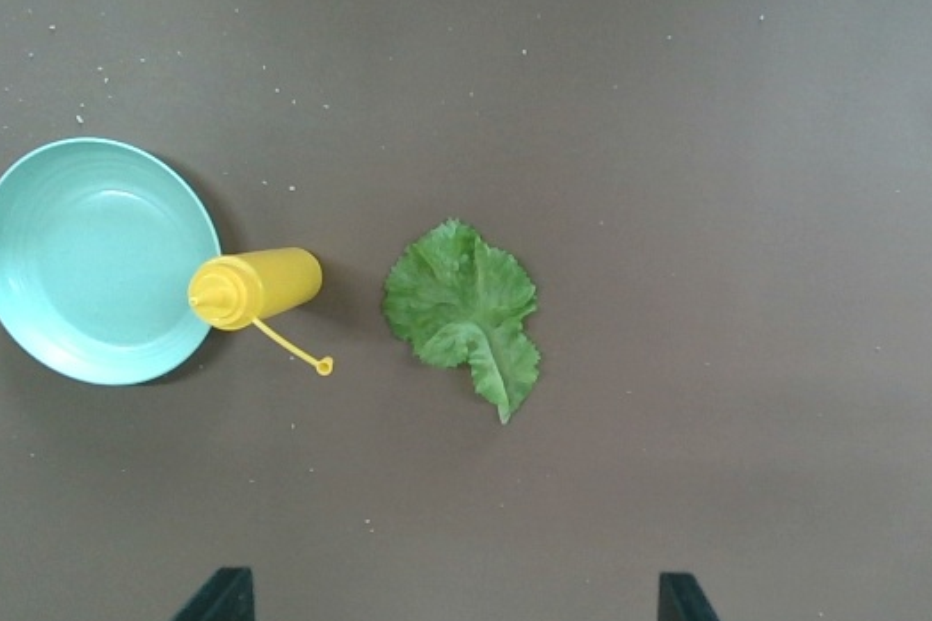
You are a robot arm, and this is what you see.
<question>Moving forward 17 cm along where it's aimed, does the hand stay short of the green lettuce leaf?</question>
<answer>yes</answer>
<question>Moving forward 10 cm along where it's aimed, does the hand stay short of the yellow squeeze bottle?</question>
<answer>yes</answer>
<question>Does the green lettuce leaf lie on the left-hand or right-hand side of the gripper?</question>
<answer>left</answer>
<question>Gripper frame: the yellow squeeze bottle's up/down offset from the tool axis in centimetres?</question>
<answer>5.8 up</answer>
<question>How far does the yellow squeeze bottle sit to either side of the jaws in centimetres?</question>
<answer>15.5 to the left</answer>
